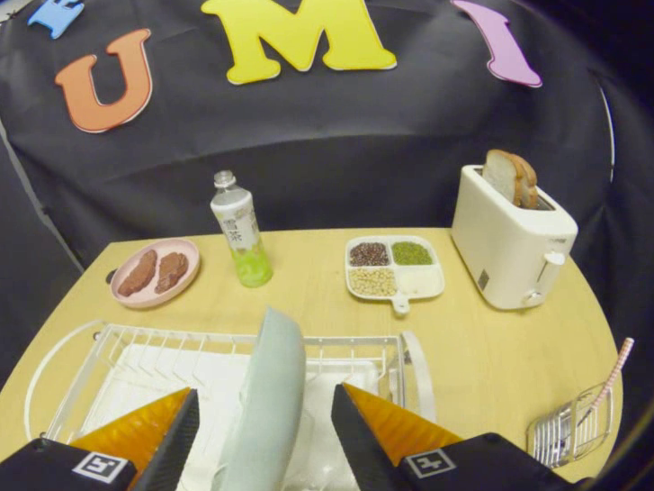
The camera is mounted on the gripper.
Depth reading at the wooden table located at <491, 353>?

Roughly 33.1 cm from the viewpoint.

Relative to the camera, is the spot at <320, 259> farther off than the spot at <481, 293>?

yes

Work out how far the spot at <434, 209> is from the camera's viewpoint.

Its depth is about 68.7 cm.

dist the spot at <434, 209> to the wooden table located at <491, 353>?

Estimated: 44.5 cm.

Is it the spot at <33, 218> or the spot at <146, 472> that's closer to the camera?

The spot at <146, 472>, it seems.

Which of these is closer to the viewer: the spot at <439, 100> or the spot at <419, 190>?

That would be the spot at <439, 100>.

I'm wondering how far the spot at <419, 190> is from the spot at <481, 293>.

About 33.8 cm apart.

